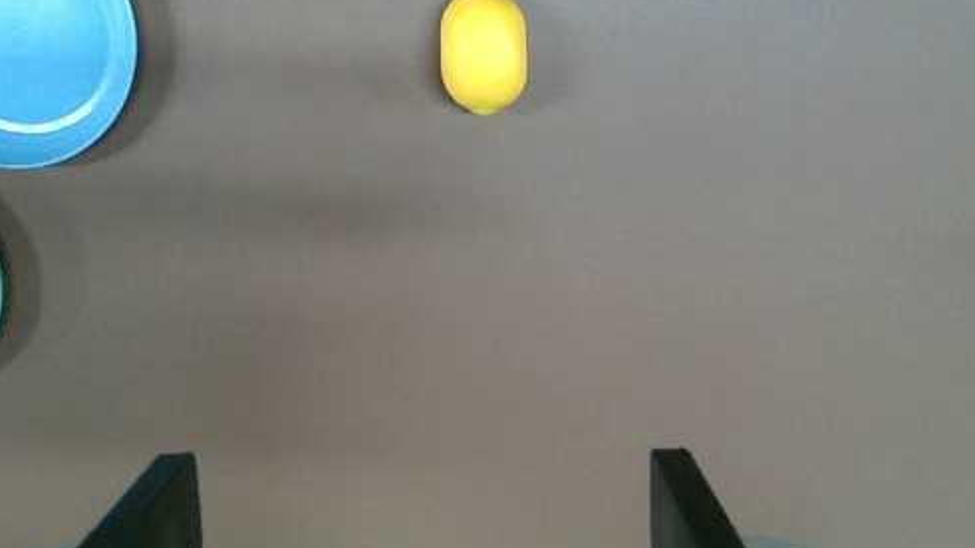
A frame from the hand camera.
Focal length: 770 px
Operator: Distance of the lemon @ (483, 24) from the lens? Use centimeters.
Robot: 49.9
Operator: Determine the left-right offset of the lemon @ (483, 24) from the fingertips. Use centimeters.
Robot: right by 1.8
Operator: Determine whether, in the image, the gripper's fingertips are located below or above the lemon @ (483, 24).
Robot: below
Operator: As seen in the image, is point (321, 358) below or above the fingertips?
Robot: above
